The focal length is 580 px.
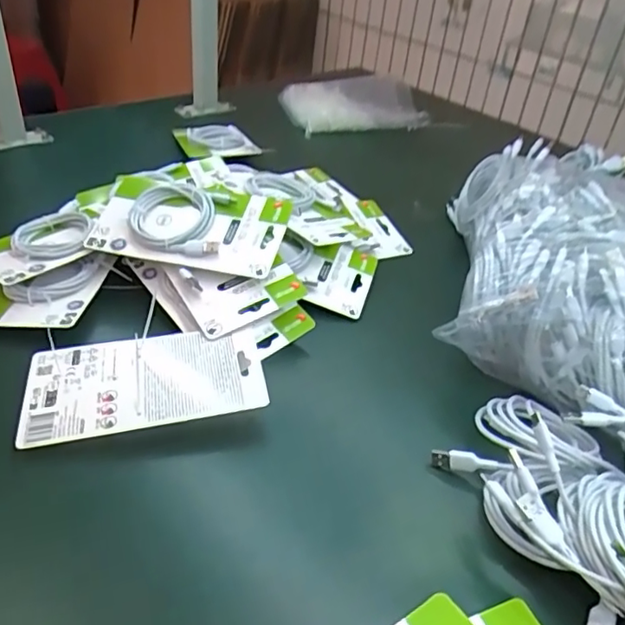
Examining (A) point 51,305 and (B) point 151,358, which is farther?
(A) point 51,305

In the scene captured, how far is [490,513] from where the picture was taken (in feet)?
1.313

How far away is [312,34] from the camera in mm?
1503

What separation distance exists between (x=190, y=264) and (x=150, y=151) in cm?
38.7

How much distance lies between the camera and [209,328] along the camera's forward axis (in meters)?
0.502

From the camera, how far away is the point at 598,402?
430 millimetres

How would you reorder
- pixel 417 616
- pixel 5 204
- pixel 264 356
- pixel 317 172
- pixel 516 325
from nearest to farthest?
pixel 417 616 → pixel 516 325 → pixel 264 356 → pixel 317 172 → pixel 5 204

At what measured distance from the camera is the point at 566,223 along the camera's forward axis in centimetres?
50.2

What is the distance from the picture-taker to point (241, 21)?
4.430ft

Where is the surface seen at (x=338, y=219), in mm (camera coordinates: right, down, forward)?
(28, -100, 630)

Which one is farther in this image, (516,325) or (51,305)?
(51,305)

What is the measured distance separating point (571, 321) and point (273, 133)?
0.589 meters

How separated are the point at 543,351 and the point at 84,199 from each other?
0.528m

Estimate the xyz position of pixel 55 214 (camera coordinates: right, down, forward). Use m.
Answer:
(-0.262, -0.100, 0.597)

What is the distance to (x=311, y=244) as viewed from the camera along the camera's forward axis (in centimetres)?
58.5

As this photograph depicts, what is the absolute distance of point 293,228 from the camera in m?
0.577

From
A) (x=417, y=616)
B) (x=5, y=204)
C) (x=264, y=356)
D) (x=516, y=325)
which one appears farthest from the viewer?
(x=5, y=204)

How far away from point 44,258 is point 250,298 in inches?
7.87

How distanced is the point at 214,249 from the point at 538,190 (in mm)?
301

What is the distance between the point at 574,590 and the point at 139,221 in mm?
457

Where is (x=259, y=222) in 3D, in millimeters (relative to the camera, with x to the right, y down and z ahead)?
(-50, -84, 545)

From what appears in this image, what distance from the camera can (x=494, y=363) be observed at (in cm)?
50.3

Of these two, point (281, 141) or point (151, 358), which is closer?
point (151, 358)
